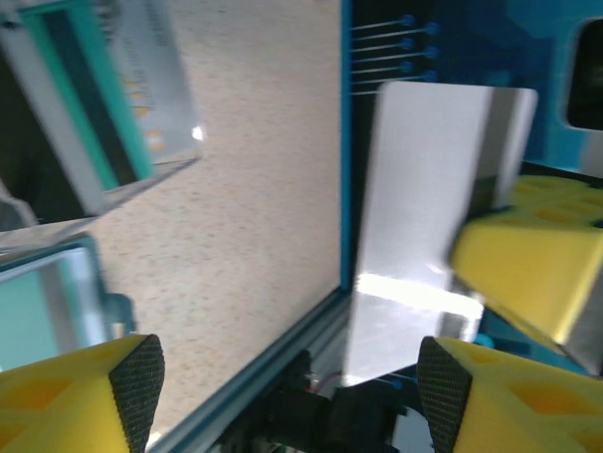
[request] What's the left/right, up/down, in/out move that gets the jaws onto the pale silver credit card at (426, 225) in metres? A rough figure will do. Tell me briefly.
[reply] 0.04 metres to the right, 0.02 metres up and 0.03 metres forward to get there.
